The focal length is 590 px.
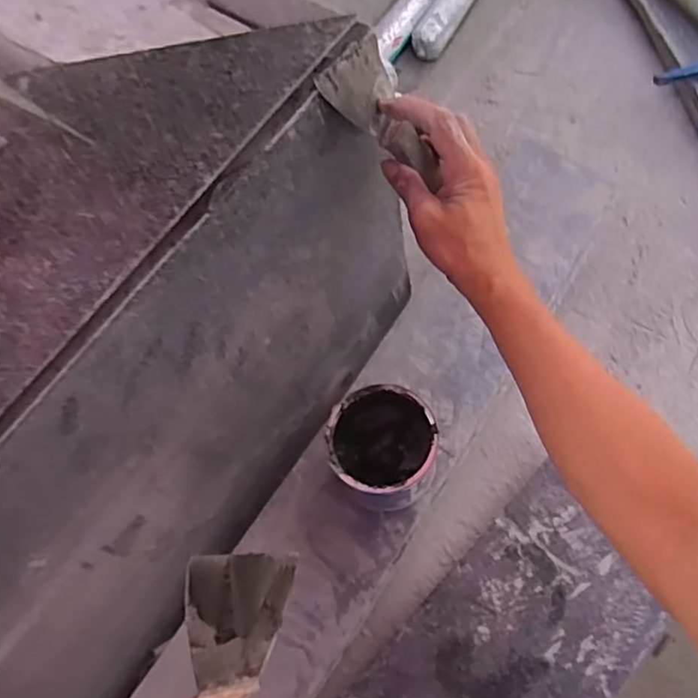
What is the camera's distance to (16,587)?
1.392 ft

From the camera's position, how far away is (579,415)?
0.395m

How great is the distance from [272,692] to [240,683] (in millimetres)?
254

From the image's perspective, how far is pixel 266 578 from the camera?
38.1cm

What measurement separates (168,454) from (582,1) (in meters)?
1.053

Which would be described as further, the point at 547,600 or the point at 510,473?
the point at 510,473

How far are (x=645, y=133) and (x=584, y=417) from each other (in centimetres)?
68.9

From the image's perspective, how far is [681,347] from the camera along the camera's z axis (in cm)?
73.6

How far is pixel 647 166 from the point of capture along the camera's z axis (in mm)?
853

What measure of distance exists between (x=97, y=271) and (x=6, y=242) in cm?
6.2

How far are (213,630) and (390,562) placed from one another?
0.976 feet

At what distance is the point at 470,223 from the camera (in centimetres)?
44.8

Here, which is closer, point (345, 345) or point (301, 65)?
point (301, 65)

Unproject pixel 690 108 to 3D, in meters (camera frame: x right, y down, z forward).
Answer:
(0.550, -0.387, 0.882)

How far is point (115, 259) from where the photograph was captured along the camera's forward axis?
0.393m

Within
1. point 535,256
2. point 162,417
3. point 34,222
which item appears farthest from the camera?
point 535,256

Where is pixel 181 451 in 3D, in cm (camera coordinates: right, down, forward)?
(-12.6, 8.5, 51.6)

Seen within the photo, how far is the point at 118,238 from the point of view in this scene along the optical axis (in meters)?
0.401

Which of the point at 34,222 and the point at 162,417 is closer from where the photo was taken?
the point at 34,222

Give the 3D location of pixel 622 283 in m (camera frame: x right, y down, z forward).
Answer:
(0.391, -0.092, 0.786)

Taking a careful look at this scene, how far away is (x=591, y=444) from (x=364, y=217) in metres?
0.318

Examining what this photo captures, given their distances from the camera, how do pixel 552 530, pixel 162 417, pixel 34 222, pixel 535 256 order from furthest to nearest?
pixel 535 256 > pixel 552 530 > pixel 162 417 > pixel 34 222

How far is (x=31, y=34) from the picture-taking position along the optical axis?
52.7cm
